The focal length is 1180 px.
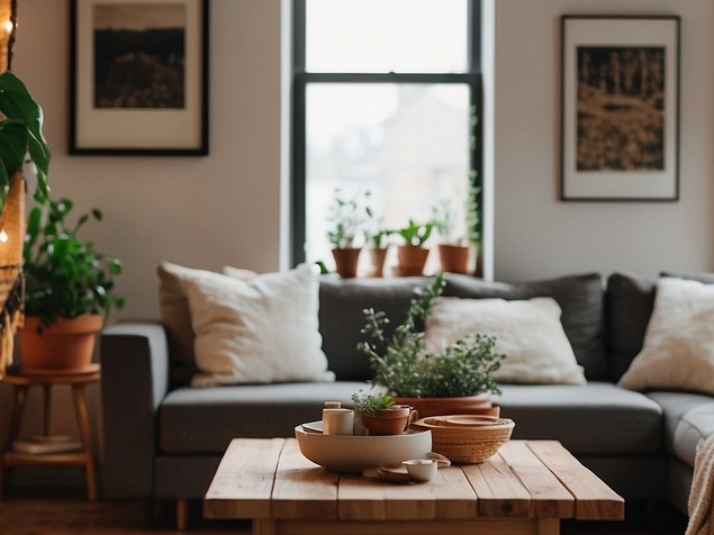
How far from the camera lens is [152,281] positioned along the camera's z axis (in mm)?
4823

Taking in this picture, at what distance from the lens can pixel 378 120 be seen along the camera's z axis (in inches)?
201

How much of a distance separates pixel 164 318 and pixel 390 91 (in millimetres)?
1477

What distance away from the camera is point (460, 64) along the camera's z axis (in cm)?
512

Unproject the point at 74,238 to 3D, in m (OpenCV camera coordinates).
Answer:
(-1.04, -0.11, 4.36)

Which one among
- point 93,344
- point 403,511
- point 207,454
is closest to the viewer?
point 403,511

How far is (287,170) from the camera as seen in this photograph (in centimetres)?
494

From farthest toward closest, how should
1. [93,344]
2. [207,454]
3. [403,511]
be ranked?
[93,344] → [207,454] → [403,511]

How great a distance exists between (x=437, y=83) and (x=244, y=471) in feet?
9.04

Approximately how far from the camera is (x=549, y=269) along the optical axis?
16.0ft

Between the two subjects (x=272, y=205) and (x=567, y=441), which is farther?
(x=272, y=205)

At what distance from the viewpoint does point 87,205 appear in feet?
15.8

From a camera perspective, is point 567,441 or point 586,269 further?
point 586,269

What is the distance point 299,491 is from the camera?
247 centimetres

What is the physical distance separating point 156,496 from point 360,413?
1.32 m

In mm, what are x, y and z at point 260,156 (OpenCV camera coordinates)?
(-394, -451, 4832)

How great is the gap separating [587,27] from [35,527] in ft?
9.41

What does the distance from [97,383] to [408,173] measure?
62.1 inches

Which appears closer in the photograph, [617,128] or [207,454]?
[207,454]

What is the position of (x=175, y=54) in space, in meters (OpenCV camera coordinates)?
(-0.74, -0.87, 4.83)

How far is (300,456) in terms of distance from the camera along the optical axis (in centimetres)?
293

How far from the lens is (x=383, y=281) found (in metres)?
4.57

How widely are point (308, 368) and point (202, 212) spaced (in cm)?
96
